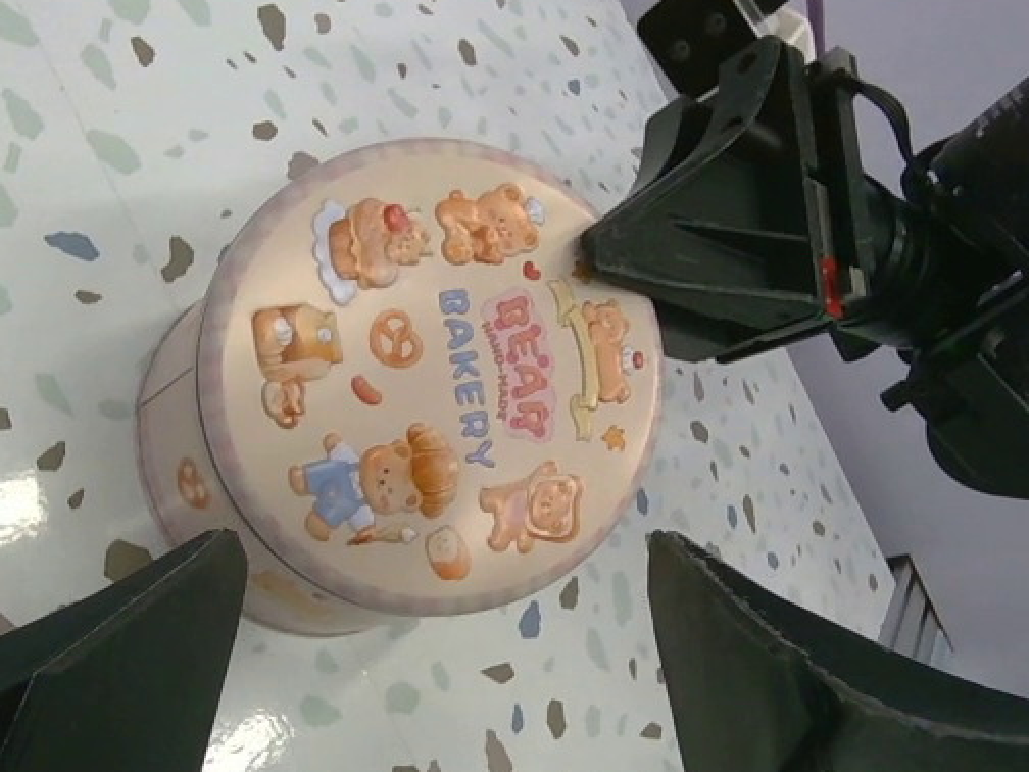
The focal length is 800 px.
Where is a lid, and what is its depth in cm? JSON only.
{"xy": [429, 399], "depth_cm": 21.2}
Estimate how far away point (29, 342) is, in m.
0.234
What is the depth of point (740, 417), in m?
0.562
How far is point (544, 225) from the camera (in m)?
0.228
